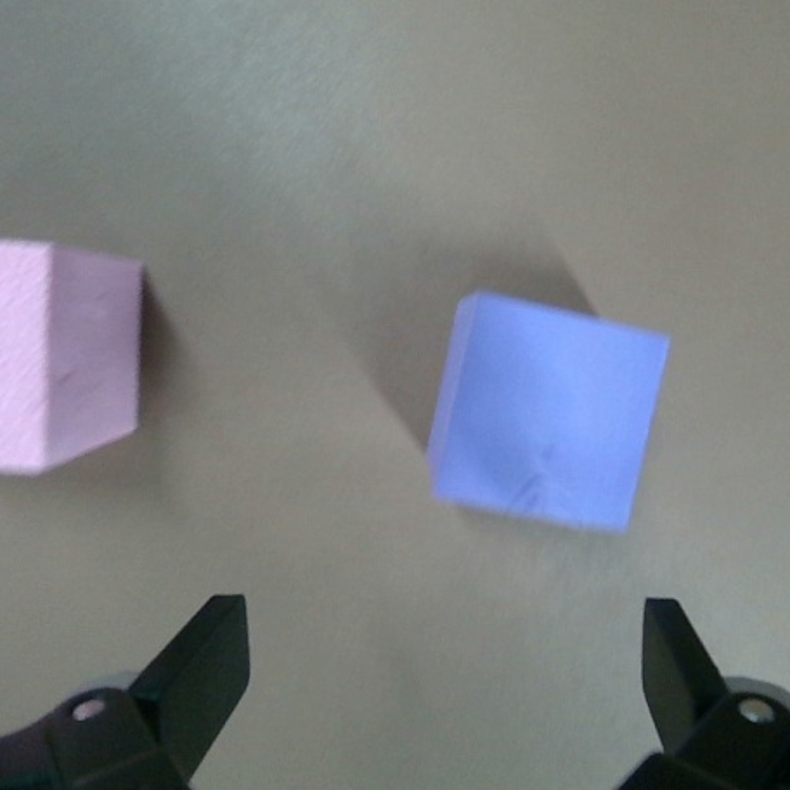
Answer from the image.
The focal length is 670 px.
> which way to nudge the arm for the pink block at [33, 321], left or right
The pink block at [33, 321]? left.
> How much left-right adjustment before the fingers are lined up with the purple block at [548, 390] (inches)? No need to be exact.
1 in right, more or less.
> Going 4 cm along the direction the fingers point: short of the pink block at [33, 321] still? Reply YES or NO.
NO.
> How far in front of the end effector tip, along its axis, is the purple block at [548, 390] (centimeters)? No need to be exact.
Roughly 4 cm ahead of the tips.
